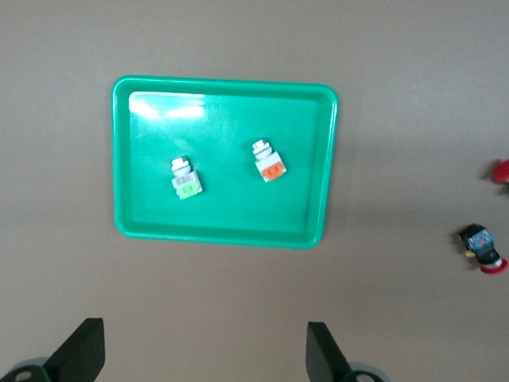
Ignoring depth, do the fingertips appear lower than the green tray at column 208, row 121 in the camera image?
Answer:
Yes.
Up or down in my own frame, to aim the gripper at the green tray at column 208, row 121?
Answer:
It's up.
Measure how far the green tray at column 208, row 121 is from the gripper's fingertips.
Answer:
Close to 0.426 m.
